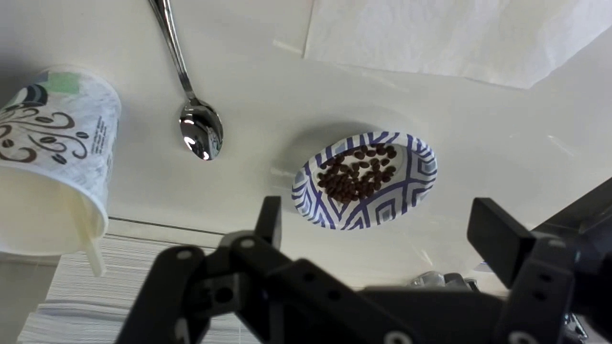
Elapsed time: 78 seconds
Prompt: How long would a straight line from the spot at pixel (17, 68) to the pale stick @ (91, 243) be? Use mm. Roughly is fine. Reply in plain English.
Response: The distance is about 143 mm.

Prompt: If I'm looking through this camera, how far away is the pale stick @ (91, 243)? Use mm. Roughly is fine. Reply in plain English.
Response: I'd estimate 233 mm.

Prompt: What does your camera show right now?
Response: My camera shows a patterned bowl of small dark brown pieces on a pale surface, with a metal spoon, a paper cup and a white paper sheet around it and my black gripper in the foreground.

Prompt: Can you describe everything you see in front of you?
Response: I'm looking down at a pale work surface with a small blue-and-white patterned bowl holding dark brown pieces that look like coffee beans or chocolate chips. A shiny metal spoon lies to the left of the bowl, near a tipped paper cup with a pale stick in it, and a white paper sheet or napkin is at the top. My dark gripper fingers reach in from the bottom of the view.

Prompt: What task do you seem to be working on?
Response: Possibly scooping or moving the dark brown pieces

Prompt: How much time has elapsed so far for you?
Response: 78 seconds

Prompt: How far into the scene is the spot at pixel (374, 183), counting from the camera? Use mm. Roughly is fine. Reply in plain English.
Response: 400 mm, roughly.

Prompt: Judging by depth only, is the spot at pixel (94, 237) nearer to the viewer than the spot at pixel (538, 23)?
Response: yes

